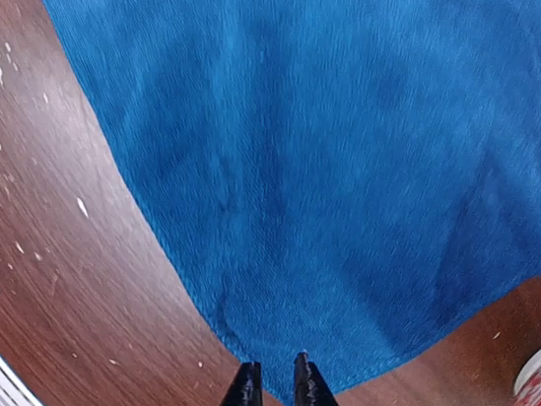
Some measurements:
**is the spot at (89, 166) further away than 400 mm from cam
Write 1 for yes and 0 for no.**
0

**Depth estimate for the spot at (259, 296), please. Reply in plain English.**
Depth: 146 mm.

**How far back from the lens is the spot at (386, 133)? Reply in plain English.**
125 mm from the camera.

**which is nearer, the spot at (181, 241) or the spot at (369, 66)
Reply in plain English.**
The closer one is the spot at (369, 66).

